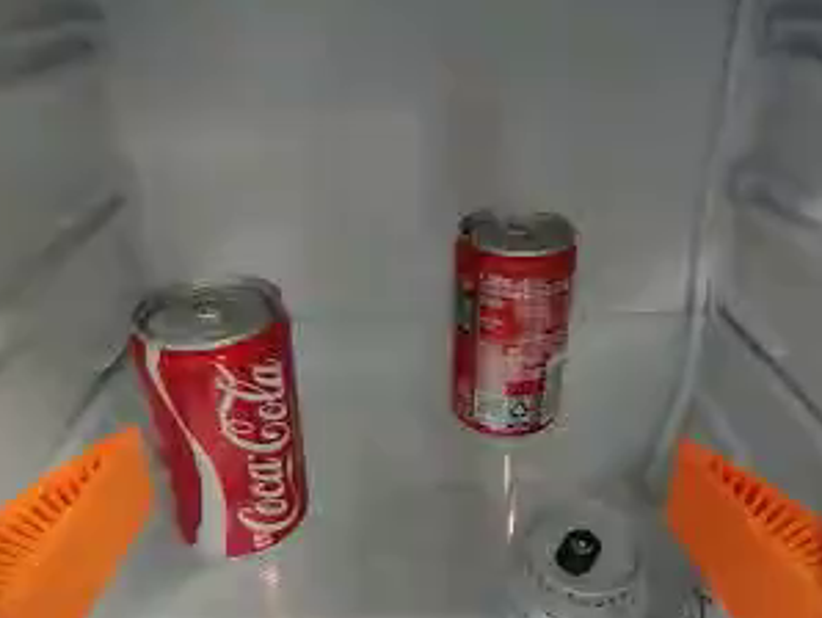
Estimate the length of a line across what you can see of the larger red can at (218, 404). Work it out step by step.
Actual size ≈ 11.2 cm
Edges: (205, 285), (235, 557)
Apparent size = √((235 - 205)² + (557 - 285)²) = 274 px
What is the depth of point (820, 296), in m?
0.342
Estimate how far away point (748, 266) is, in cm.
41.1
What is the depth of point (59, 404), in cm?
32.2
